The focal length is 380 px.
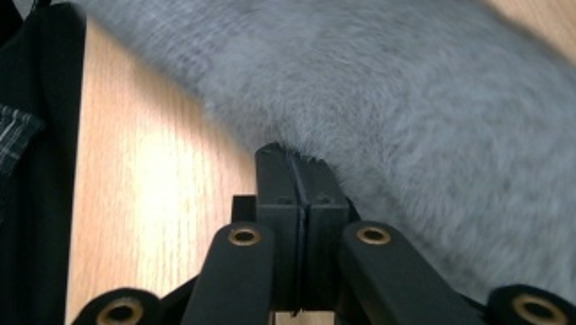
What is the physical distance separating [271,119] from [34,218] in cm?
17.2

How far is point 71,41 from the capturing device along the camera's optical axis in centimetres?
23.0

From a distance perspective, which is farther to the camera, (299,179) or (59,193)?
(59,193)

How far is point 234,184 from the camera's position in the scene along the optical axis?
0.389 feet

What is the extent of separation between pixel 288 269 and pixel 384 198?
2.9 centimetres

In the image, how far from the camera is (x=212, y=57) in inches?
4.33

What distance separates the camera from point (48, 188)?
0.201m

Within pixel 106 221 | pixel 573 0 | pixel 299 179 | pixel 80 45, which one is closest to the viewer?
pixel 299 179

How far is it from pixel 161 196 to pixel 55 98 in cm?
14.6

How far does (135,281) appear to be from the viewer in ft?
0.360

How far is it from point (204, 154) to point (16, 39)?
0.200 metres

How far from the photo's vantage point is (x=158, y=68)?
0.119 metres

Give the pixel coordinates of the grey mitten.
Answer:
[428, 83]

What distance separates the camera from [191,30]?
114mm

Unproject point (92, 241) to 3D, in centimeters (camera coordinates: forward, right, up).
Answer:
(11.4, -6.0, -2.4)

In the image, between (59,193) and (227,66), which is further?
(59,193)

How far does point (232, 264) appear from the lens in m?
0.063

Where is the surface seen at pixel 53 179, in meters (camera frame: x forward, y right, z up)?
(0.202, -0.131, -0.009)
